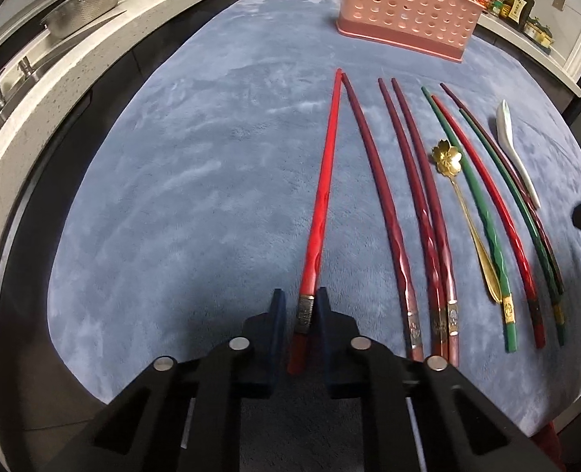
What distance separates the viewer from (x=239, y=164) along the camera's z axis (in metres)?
0.15

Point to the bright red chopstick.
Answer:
(324, 182)

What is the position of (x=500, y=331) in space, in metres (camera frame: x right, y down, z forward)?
(0.133, 0.062, 0.110)

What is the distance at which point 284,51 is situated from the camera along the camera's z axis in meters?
0.21

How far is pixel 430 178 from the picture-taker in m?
0.15

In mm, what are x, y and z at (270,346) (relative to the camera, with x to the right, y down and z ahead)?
(-7, 37, 79)

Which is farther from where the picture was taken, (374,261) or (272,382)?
(374,261)

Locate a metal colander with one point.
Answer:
(83, 6)

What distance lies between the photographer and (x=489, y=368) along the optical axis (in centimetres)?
10.2

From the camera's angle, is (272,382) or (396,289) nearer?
(272,382)

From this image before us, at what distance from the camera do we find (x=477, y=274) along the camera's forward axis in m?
0.12

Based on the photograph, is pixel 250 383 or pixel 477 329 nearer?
pixel 250 383

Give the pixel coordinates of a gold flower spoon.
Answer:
[447, 155]

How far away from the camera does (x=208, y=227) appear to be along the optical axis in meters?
0.14

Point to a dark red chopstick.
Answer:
[383,193]

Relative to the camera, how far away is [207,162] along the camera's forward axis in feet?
0.51

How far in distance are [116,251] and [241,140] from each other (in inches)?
4.46

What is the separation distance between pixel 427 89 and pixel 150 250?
278 mm

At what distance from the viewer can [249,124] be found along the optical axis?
16.8 centimetres

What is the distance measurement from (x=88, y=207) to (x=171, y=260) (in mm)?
98

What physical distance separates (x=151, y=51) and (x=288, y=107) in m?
0.30
